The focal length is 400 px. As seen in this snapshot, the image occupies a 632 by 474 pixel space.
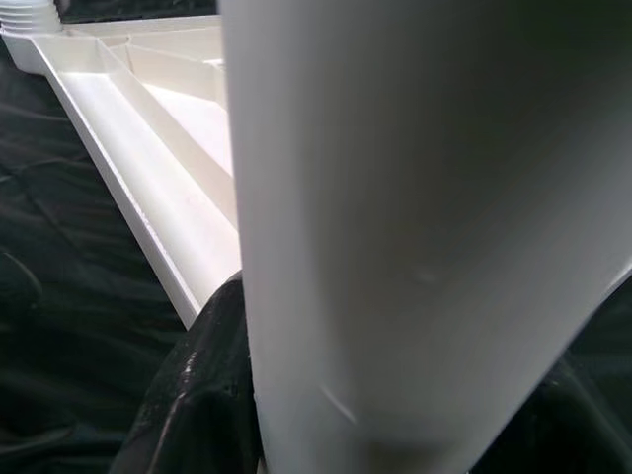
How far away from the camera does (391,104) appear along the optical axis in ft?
0.15

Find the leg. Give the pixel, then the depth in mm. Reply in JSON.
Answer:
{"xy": [415, 238], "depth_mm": 53}

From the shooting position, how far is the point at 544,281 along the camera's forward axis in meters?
0.06

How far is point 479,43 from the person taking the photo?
0.04 m

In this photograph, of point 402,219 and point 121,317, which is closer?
point 402,219

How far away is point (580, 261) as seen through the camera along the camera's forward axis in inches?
2.69

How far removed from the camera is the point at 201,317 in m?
0.07

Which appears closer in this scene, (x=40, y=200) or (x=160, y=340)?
(x=160, y=340)

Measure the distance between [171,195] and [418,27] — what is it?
0.597 feet

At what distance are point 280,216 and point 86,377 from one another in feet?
0.42

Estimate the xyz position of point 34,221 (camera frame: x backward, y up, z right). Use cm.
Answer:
(-19.3, 0.5, -13.6)

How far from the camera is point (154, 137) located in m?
0.24

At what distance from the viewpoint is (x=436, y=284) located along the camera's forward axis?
2.13 inches

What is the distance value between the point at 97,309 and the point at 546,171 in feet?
0.54

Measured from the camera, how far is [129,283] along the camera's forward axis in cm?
17.2

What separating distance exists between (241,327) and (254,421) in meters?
0.01

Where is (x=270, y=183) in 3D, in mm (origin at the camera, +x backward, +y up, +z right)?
(-51, 6, -6)

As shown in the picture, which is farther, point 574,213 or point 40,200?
point 40,200
